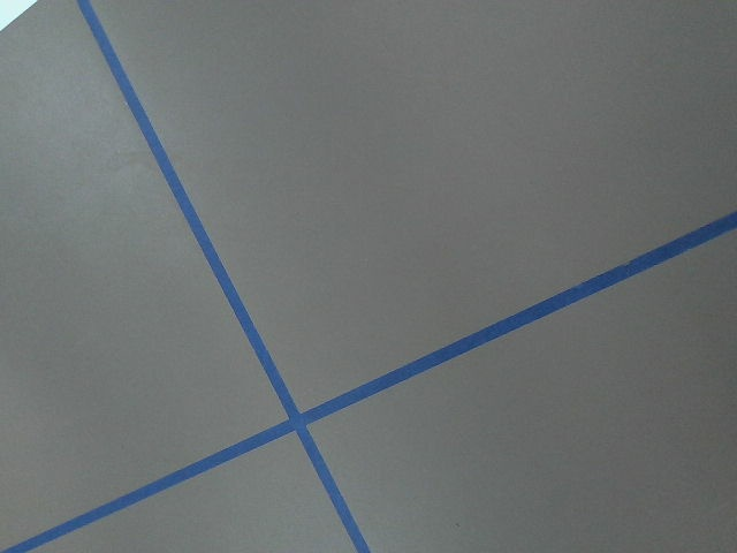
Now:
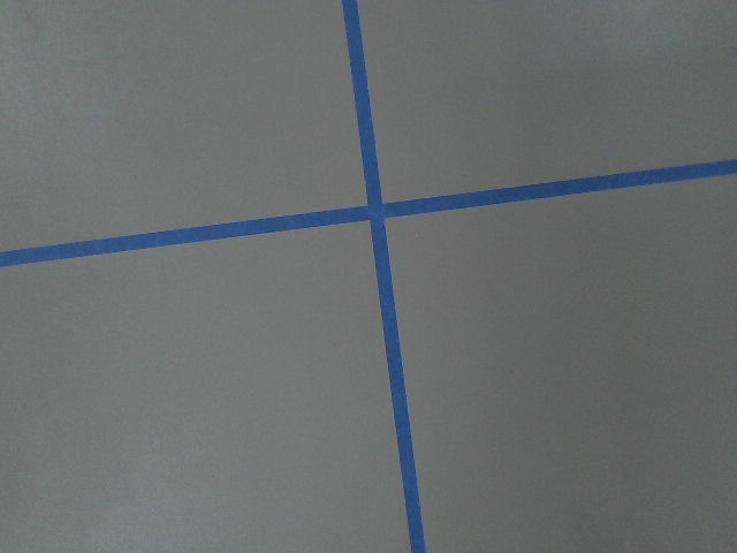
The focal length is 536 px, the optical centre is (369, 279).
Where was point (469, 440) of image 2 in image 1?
out of view
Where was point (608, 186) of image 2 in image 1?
[485, 339]
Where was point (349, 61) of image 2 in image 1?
[234, 309]
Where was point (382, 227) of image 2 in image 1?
[308, 434]
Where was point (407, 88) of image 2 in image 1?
[285, 315]
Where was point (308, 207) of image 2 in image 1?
[246, 434]
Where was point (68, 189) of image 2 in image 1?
[85, 469]
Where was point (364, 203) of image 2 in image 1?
[285, 418]
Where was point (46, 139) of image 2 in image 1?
[59, 438]
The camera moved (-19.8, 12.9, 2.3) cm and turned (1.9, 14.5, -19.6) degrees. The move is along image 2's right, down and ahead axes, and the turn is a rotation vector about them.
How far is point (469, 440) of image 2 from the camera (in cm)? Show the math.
Same point in image 1: out of view, so can't triangulate
Depth by eye ~ 37.0 cm
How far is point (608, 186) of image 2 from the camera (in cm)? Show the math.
Same point in image 1: (485, 339)
Lens distortion: small
With the camera's turn undone = (485, 339) rotated by (-1.9, -14.5, 19.6) degrees = (321, 368)
Parallax in x = 321 - 608 = -287 px
Pixels from centre = 321 - 369 = -48 px
Depth = (focal length * move right - pixels from centre * move ahead) / parallax = (536 * (-19.8) - (-48) * 2.3) / (-287) = (-10612.8 - (-110.4)) / (-287) = -10502.4 / (-287) = 36.6 cm
